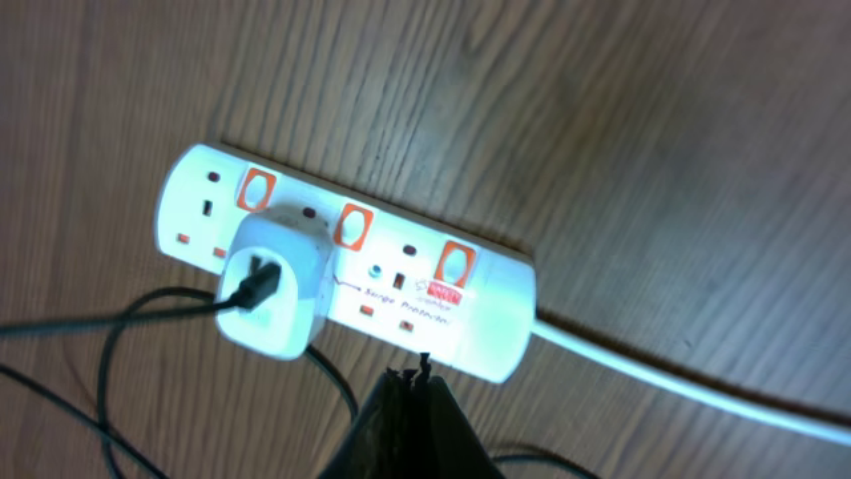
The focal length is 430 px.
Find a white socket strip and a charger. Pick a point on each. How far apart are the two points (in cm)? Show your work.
White socket strip: pixel (432, 288), depth ~ 21.5 cm
Charger: pixel (282, 244), depth ~ 18.7 cm
Gap in the image plane ~ 7.0 cm
Depth gap = 21.5 - 18.7 = 2.8 cm
Total distance = sqrt(gap in the image plane**2 + depth gap**2) = sqrt(7.0**2 + 2.8**2) = 7.5 cm
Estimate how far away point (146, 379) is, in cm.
29.7
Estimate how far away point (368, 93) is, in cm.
22.2
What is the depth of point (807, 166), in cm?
19.8
